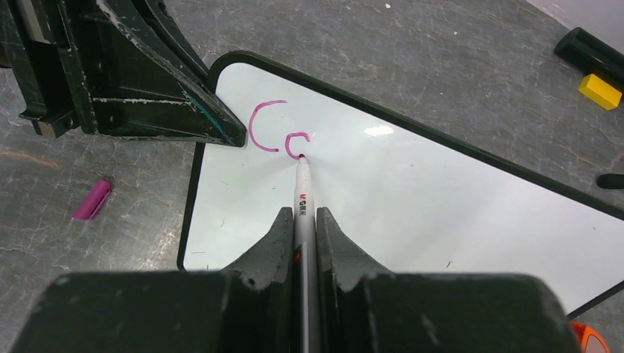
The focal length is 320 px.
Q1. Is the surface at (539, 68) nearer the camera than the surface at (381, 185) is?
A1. Nope

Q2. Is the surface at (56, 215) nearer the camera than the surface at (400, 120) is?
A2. Nope

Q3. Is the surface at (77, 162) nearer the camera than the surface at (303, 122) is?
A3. Nope

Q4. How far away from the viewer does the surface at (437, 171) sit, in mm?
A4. Approximately 187 millimetres.

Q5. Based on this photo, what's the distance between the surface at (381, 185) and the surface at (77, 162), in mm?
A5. About 295 millimetres apart.

